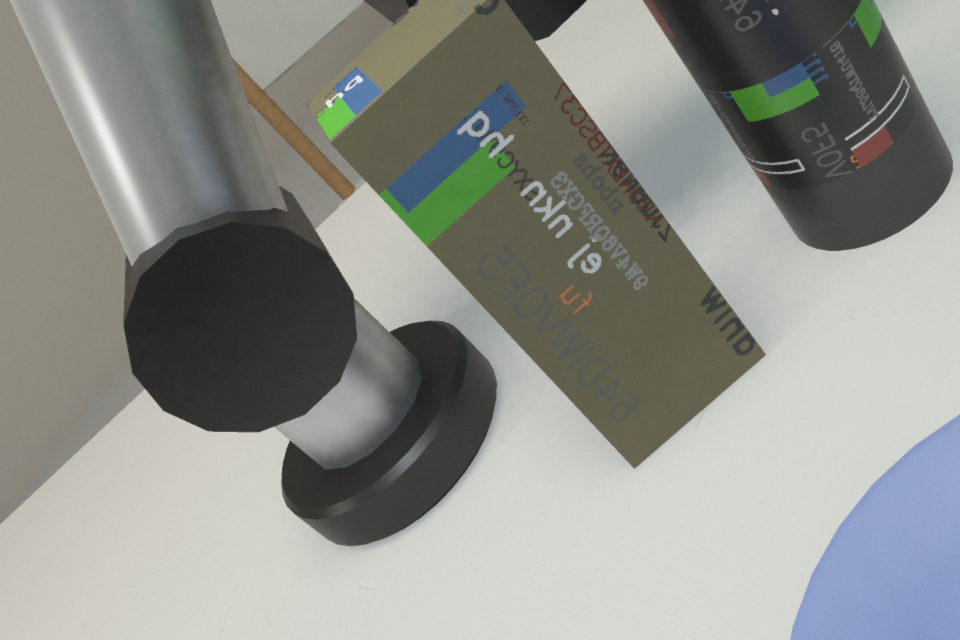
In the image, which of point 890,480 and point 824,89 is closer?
point 890,480

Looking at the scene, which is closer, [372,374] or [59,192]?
[372,374]

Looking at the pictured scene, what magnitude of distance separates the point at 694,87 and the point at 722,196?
0.134 m

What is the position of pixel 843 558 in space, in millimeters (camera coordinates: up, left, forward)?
(-76, -116, 300)

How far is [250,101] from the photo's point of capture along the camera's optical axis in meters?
1.383

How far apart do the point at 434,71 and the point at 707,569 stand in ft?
0.690

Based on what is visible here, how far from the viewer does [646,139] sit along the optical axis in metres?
0.615

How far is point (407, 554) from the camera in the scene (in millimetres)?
482

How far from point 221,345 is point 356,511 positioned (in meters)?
0.114

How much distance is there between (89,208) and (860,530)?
334.0 cm

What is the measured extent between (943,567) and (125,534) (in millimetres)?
599

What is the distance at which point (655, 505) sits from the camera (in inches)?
15.66

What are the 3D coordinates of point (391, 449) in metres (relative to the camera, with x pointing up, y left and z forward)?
(-0.067, 0.046, 0.490)

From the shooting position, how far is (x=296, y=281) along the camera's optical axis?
435 mm

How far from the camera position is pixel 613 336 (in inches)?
15.27

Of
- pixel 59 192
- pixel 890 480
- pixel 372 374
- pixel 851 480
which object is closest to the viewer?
pixel 890 480

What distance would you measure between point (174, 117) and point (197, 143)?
1.5 centimetres

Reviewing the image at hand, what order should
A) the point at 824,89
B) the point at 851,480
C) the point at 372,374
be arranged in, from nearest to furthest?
1. the point at 851,480
2. the point at 824,89
3. the point at 372,374

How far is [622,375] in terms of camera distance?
1.302ft

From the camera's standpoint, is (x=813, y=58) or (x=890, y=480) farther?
(x=813, y=58)

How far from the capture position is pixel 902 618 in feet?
0.941

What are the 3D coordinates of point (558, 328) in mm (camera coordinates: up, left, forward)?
(-3, -32, 379)

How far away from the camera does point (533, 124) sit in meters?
0.342
